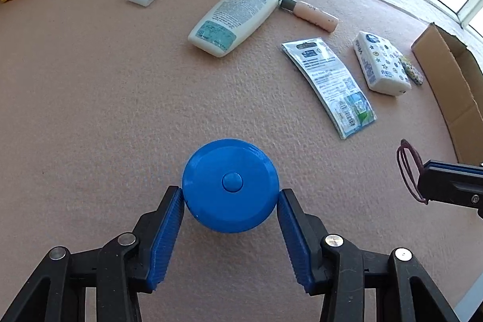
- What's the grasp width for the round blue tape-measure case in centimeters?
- 4.8 cm
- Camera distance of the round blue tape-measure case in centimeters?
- 11.8 cm
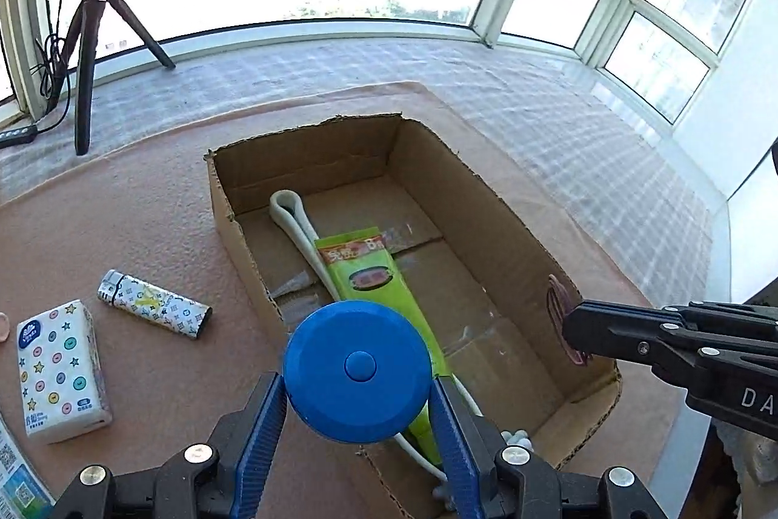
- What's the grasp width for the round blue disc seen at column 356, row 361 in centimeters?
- 4.8 cm
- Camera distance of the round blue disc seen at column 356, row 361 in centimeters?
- 11.8 cm
